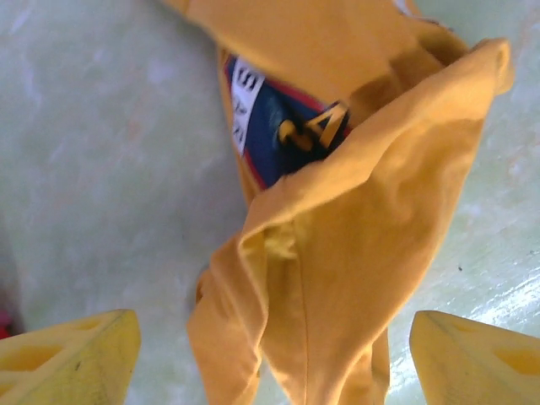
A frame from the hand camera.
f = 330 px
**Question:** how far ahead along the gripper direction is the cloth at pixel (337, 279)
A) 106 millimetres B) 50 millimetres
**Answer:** B)

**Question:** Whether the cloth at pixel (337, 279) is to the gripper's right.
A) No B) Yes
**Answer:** B)

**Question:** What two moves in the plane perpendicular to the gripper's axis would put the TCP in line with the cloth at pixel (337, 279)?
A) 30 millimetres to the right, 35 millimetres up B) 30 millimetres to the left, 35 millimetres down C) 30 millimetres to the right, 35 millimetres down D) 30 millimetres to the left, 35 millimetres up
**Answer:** C)

